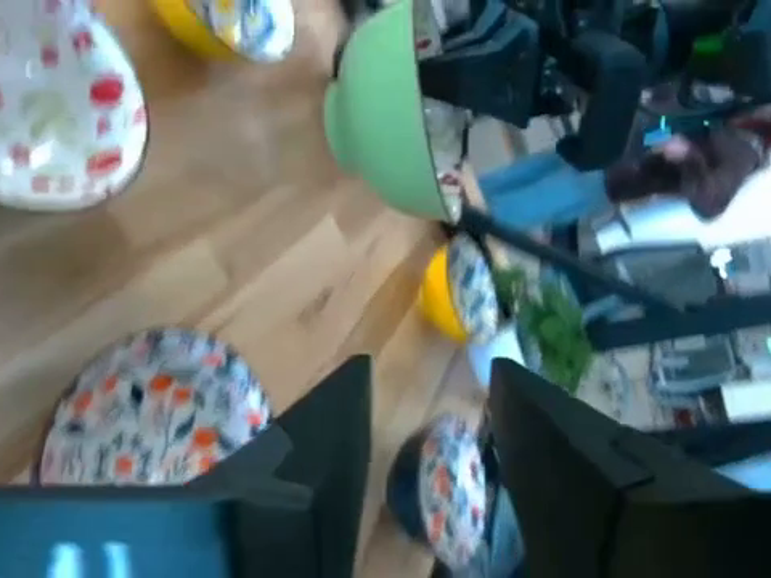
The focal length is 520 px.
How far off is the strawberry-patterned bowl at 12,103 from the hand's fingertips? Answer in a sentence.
The gap between the jaw tips and the strawberry-patterned bowl at 12,103 is about 267 millimeters.
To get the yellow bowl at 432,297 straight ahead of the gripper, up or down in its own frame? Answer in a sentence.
In gripper coordinates, the vertical direction toward the yellow bowl at 432,297 is down.
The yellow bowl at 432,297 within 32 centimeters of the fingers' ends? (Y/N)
N
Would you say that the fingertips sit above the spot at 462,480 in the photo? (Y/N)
Y.
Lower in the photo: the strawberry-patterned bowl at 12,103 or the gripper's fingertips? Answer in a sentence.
The gripper's fingertips are lower in the photo.
